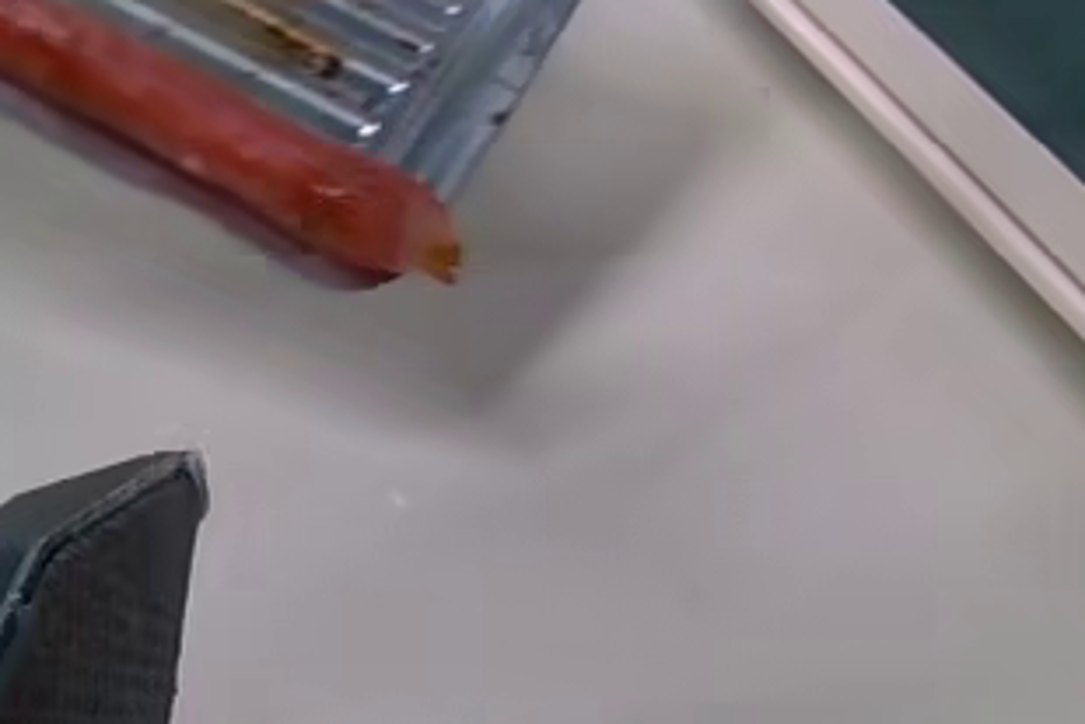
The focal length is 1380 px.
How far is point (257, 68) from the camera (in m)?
0.280
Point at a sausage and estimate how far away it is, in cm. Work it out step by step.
Position in the image: (344, 204)
Opposite edges: (190, 177), (233, 93)
Span in the image = √((233 − 190)² + (177 − 93)²) = 94 px
Physical span ≈ 1.8 cm
Depth = focal length × physical span / span in the image = 1380 × 1.8 / 94 = 26.4 cm
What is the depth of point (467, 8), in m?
0.303
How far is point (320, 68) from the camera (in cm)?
28.5
